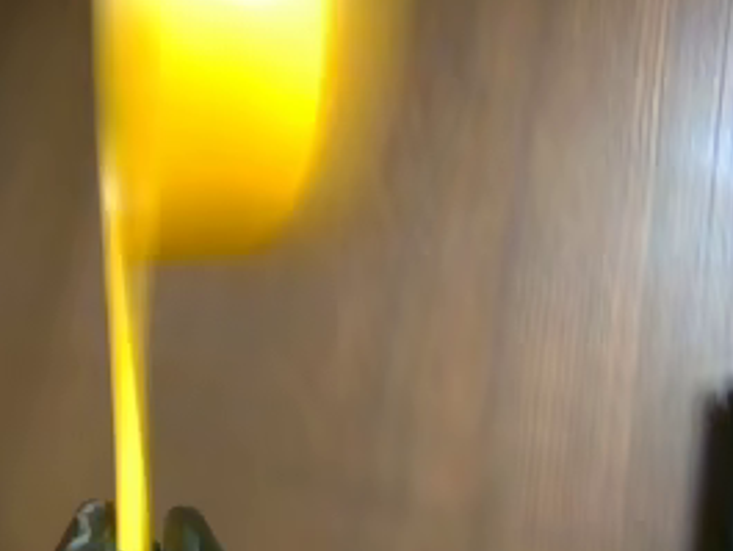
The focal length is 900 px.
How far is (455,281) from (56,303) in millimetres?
168

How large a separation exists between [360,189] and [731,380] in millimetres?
150

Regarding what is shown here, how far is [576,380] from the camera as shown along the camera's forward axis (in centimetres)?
36.0

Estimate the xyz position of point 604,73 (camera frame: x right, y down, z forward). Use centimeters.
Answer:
(9.3, -8.3, 39.1)

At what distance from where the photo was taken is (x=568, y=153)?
0.383 metres

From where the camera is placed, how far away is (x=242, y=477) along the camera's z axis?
0.356m

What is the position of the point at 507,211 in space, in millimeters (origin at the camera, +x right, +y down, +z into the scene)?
(53, -26, 378)

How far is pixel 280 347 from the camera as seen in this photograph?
0.369 meters

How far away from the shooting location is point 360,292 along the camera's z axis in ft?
1.223

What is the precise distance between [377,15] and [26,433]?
9.39 inches

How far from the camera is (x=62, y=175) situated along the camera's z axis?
0.394 metres

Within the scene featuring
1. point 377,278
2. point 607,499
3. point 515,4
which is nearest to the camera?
point 607,499

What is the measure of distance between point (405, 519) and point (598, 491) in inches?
2.68

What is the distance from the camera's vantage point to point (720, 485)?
34.9 cm

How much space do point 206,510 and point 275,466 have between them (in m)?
0.032

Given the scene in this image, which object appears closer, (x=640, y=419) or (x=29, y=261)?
(x=640, y=419)

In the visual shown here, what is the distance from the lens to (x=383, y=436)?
358 millimetres

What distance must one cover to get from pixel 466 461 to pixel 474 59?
0.165 meters

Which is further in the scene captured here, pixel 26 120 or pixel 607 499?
pixel 26 120

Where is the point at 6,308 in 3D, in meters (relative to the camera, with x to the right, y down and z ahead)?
(-0.159, 0.016, 0.380)

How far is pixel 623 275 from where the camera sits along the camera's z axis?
1.211 feet

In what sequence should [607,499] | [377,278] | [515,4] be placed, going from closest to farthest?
[607,499] < [377,278] < [515,4]

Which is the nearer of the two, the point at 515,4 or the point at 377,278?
the point at 377,278
